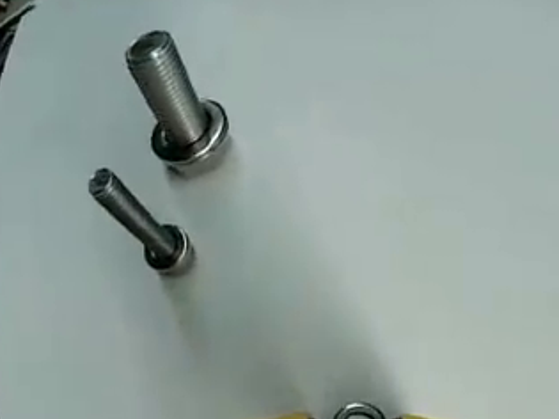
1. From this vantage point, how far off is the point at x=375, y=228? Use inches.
Roughly 5.9 inches
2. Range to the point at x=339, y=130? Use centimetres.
Roughly 17.8 centimetres
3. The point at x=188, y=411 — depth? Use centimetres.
Roughly 12.7 centimetres
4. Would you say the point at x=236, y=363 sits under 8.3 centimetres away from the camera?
Nope
